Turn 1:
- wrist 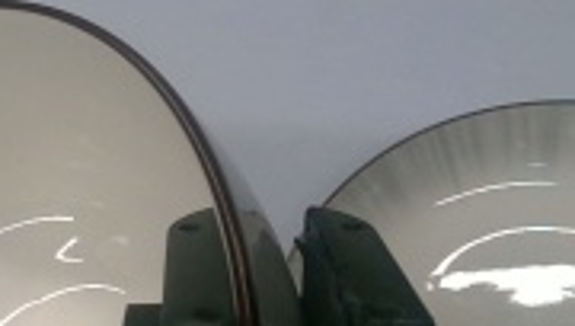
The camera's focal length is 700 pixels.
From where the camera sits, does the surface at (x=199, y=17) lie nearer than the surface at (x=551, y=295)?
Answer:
nope
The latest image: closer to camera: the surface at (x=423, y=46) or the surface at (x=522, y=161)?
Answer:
That would be the surface at (x=522, y=161).
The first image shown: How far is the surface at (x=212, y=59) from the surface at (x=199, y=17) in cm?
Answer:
Around 2.6 cm.
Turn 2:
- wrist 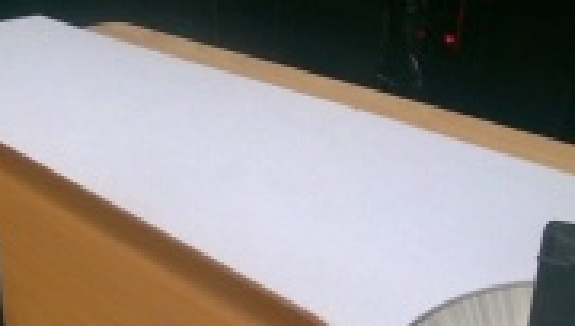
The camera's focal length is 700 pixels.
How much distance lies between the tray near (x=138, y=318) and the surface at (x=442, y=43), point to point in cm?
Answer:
It's about 203.5 cm.
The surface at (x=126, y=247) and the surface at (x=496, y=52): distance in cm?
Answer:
They're about 188.7 cm apart.
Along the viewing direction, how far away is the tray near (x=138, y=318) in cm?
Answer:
Maybe 26.0 cm.
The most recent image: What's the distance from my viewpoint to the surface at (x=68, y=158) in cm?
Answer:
The camera is 40.1 cm from the surface at (x=68, y=158).
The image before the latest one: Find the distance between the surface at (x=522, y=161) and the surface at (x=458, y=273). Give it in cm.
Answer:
Approximately 4.3 cm.
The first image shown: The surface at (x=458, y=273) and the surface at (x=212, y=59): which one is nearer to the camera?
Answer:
the surface at (x=458, y=273)
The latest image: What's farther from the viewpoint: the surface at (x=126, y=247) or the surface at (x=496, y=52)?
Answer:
The surface at (x=496, y=52), it's more distant.
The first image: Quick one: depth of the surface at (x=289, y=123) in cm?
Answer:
Looks like 30.0 cm.
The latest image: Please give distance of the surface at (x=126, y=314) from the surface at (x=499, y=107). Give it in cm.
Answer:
Straight line: 190.1 cm.
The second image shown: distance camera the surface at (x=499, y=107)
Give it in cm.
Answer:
Roughly 203.7 cm.
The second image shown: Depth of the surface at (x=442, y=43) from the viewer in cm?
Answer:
The camera is 218.6 cm from the surface at (x=442, y=43).
